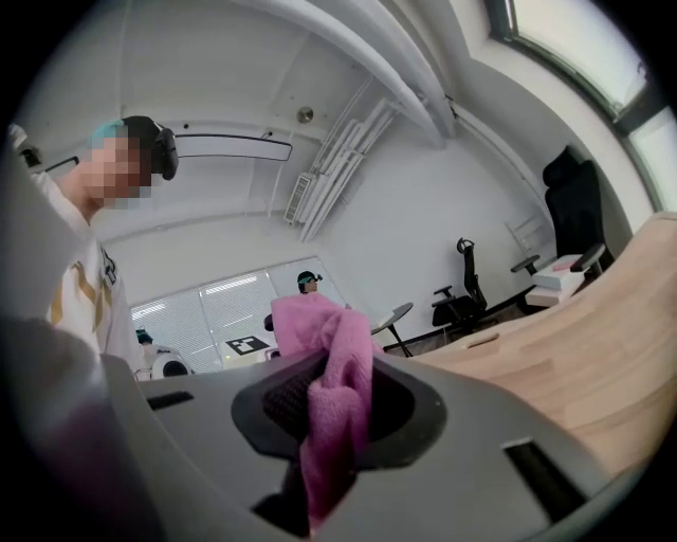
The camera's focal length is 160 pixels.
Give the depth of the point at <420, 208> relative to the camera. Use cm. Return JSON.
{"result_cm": 181.7}
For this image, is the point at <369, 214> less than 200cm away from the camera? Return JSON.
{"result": false}
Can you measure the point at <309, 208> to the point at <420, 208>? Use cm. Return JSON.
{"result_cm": 169.2}
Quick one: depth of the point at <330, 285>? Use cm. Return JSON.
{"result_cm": 297.6}
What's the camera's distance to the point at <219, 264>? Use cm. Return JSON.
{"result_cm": 207.8}
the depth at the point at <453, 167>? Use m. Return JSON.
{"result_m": 1.401}
